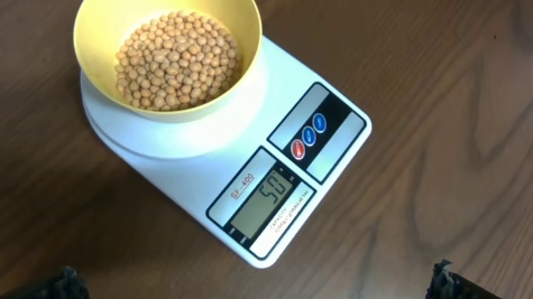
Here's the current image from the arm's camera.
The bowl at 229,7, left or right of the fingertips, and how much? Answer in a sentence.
Measured left/right from the fingertips, the bowl at 229,7 sits 2.2 centimetres left.
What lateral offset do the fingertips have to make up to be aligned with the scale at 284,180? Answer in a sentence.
I need to move sideways to line up with the scale at 284,180, and the move is 1.9 centimetres right.
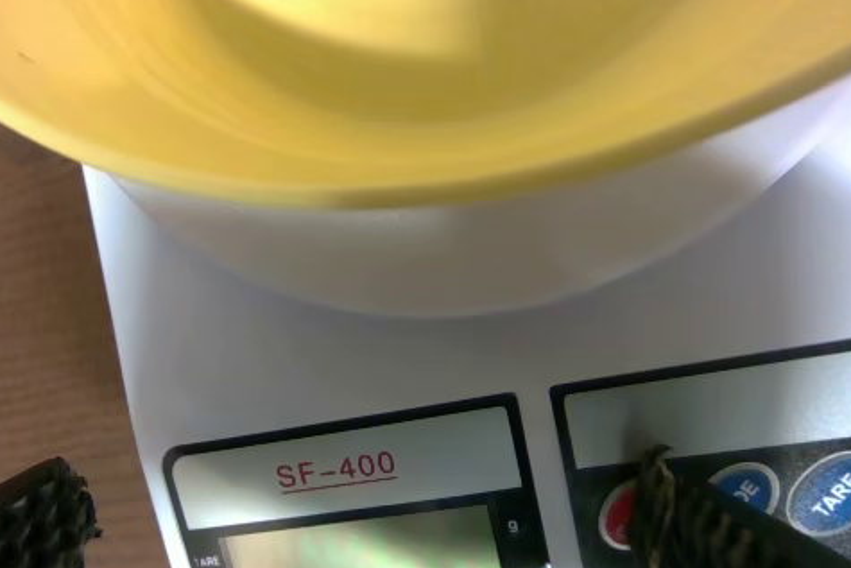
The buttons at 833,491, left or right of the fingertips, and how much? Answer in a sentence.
Measured left/right from the fingertips, the buttons at 833,491 sits 7.6 centimetres right.
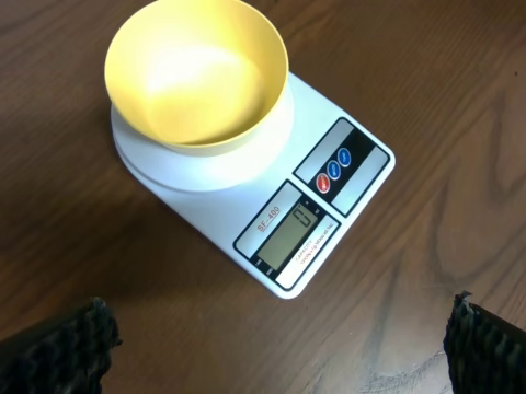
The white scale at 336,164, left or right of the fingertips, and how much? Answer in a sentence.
Measured left/right from the fingertips, the white scale at 336,164 sits 4.3 centimetres right.
